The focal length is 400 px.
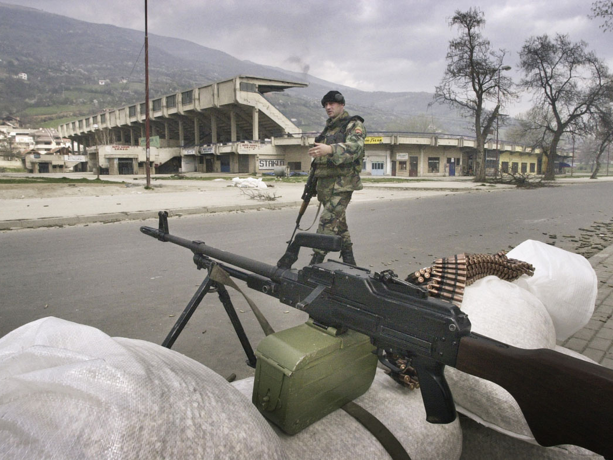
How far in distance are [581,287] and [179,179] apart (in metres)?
29.8

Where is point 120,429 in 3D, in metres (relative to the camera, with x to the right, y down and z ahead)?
(-0.36, 0.39, 0.80)

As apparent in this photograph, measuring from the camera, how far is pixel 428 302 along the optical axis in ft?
3.88

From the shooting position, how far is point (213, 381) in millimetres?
1163

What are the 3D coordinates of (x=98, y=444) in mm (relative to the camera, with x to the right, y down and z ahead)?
(-392, 404, 770)

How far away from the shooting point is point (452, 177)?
40.4 m

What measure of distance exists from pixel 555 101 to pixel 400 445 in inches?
1551

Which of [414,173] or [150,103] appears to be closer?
[414,173]

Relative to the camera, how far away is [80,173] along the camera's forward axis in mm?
51943

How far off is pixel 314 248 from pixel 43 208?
9.90m

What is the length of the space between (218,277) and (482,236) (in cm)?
608

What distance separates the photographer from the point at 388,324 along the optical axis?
1.29m

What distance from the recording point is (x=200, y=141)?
54491 millimetres

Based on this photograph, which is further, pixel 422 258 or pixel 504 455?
pixel 422 258

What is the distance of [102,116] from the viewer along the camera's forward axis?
7016cm

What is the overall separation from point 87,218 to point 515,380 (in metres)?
8.60

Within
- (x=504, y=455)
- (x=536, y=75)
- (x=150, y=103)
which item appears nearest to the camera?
(x=504, y=455)

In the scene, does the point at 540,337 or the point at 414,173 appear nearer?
the point at 540,337

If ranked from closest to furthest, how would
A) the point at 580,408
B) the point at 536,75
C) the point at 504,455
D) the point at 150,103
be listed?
1. the point at 580,408
2. the point at 504,455
3. the point at 536,75
4. the point at 150,103

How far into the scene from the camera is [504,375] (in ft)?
3.48

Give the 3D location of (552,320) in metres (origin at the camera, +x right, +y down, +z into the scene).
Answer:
(1.46, 0.53, 2.36)

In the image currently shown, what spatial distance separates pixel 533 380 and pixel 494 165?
2238 inches

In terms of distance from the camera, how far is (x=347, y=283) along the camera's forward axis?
55.1 inches
